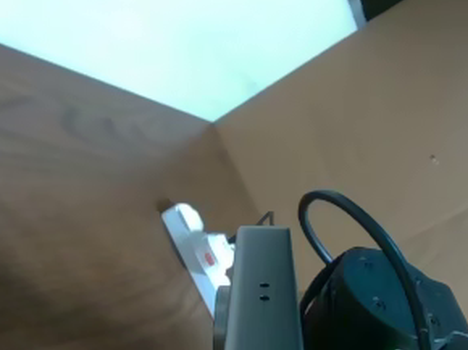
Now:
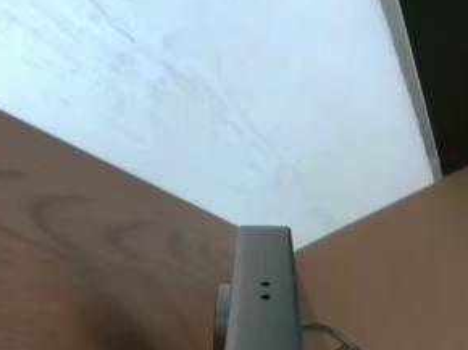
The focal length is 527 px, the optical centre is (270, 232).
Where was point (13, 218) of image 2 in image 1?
out of view
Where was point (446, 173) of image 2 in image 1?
[368, 18]
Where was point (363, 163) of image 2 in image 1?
[277, 11]
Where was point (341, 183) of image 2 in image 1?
[255, 36]
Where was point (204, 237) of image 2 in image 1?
[105, 112]
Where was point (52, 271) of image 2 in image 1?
out of view
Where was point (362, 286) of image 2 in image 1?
[290, 150]
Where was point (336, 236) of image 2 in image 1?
[258, 99]
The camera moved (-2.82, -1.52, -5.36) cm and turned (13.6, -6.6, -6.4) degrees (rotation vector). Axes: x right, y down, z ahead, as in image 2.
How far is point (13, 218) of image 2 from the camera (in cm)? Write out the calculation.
Match in image 1: out of view, so can't triangulate
Depth by eye ≈ 43.7 cm
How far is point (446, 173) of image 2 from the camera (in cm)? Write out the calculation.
Match in image 1: (368, 18)
Lens distortion: small
With the camera's turn undone = (368, 18) rotated by (-13.6, 6.6, 6.4) degrees = (440, 164)
Shift in y = 164 − 173 = -9 px, too small to triangulate
Depth by eye ≈ 114.0 cm
